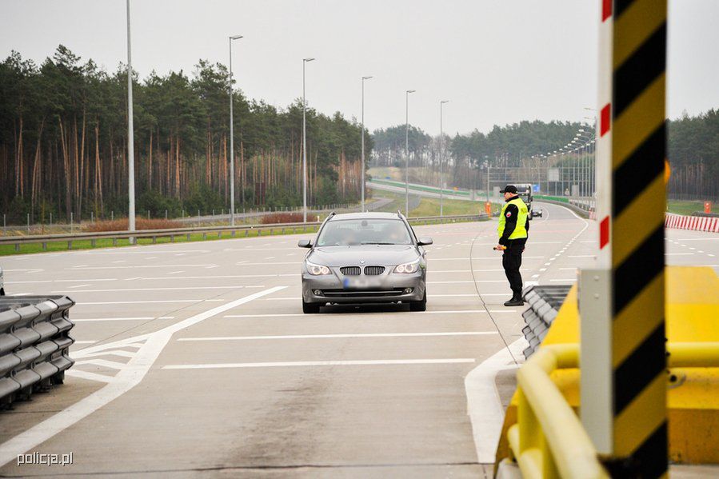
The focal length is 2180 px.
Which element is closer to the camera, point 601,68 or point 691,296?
point 601,68

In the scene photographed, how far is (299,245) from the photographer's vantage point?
3428 centimetres

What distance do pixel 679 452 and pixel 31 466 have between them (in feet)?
12.7

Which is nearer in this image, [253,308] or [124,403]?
[124,403]

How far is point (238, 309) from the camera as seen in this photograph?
34.5 meters

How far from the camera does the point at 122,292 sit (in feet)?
141

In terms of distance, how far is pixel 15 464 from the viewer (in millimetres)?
13180

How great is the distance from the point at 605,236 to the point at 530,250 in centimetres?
6983

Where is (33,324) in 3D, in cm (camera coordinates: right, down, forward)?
(-274, 71, 1831)

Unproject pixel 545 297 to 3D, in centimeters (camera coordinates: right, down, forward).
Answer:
(161, 50, 1889)

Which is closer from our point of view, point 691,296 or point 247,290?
point 691,296

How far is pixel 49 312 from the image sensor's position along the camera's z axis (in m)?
19.0

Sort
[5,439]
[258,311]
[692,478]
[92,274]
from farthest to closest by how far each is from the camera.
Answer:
[92,274] → [258,311] → [5,439] → [692,478]

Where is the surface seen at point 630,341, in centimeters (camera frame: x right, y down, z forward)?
(72, 27, 583)

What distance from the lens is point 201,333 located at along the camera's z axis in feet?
90.6

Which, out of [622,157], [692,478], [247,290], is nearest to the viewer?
[622,157]

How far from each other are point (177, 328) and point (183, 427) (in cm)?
1366

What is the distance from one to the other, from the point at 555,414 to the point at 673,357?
16.0 ft

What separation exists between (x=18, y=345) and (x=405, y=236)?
1851cm

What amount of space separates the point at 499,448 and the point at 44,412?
6.80 metres

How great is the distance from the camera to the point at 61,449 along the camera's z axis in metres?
14.0

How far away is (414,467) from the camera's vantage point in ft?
41.4

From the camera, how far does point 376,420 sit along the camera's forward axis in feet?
51.1
